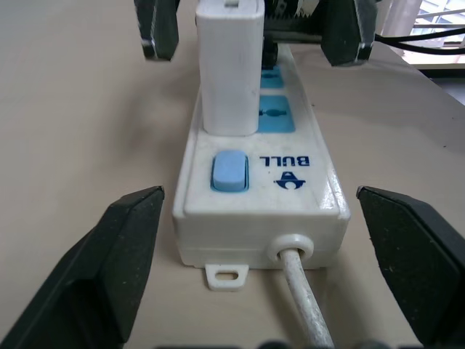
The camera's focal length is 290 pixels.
<question>Compute the norm of the vector from the white charger to the light blue switch. (in centimetres) A rough figure will do.</question>
<answer>4 cm</answer>
